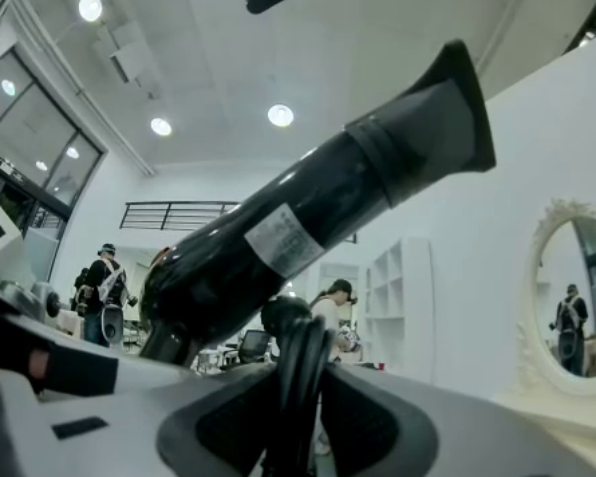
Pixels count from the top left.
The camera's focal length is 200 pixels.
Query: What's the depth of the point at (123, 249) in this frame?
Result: Roughly 14.7 ft
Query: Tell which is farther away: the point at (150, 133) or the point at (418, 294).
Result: The point at (150, 133)
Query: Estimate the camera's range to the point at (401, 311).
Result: Roughly 4.5 ft
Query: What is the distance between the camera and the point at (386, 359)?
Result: Roughly 5.2 ft
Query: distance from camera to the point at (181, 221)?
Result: Roughly 15.2 ft
